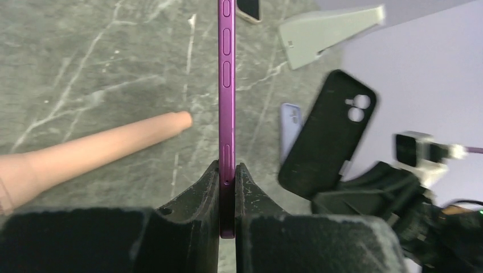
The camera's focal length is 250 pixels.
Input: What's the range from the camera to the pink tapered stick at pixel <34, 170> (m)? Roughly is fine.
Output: 0.20 meters
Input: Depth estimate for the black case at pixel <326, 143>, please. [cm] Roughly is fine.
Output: 28 centimeters
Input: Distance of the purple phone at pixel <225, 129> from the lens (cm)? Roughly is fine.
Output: 11 centimeters
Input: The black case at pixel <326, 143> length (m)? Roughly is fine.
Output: 0.15 meters
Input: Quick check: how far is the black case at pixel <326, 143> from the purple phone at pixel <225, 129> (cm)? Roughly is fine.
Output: 20 centimeters
